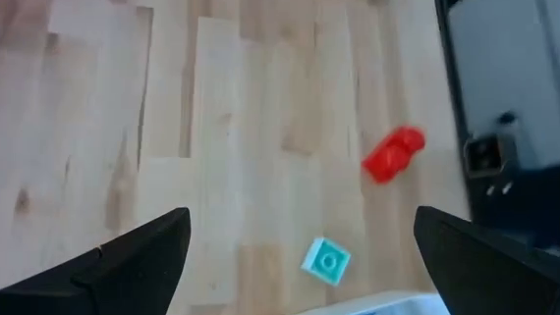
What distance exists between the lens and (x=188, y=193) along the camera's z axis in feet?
0.940

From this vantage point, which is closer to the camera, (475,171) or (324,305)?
(324,305)

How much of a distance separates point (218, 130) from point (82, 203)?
133 mm

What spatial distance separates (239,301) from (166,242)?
0.215 meters

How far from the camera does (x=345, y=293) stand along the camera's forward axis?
12.02 inches

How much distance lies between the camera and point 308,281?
0.298 m

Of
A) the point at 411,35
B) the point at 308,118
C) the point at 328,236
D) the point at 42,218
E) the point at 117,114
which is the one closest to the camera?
the point at 42,218

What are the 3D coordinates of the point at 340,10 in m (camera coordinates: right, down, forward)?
(0.074, -0.181, 0.393)

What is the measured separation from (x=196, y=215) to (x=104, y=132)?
0.358 feet

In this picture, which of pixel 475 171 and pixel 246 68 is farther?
pixel 475 171

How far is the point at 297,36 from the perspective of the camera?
364mm

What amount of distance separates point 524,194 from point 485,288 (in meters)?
0.377

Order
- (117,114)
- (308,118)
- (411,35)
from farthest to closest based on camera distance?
(411,35) > (308,118) > (117,114)

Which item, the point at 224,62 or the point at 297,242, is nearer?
the point at 297,242

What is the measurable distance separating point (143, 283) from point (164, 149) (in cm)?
22.9

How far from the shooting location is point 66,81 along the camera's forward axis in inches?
11.01

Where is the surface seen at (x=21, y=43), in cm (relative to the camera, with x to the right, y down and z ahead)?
(-22.7, -10.0, 27.6)

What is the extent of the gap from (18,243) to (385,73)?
0.400m

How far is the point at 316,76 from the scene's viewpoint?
1.178ft

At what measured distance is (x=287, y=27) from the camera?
0.364 meters

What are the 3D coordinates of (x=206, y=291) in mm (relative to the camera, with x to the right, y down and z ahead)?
(-63, 116, 270)

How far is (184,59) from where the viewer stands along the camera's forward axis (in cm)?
31.8

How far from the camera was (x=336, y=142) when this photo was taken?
0.345 m
